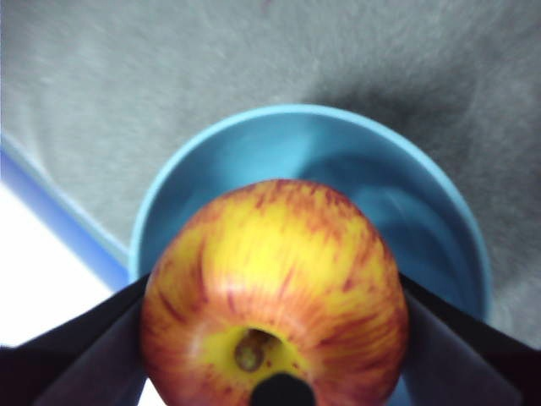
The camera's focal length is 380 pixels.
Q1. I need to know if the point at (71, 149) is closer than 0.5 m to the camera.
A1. Yes

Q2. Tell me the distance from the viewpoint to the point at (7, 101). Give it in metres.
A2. 0.224 m

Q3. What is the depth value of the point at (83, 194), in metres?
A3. 0.216 m

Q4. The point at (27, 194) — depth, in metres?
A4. 0.230 m

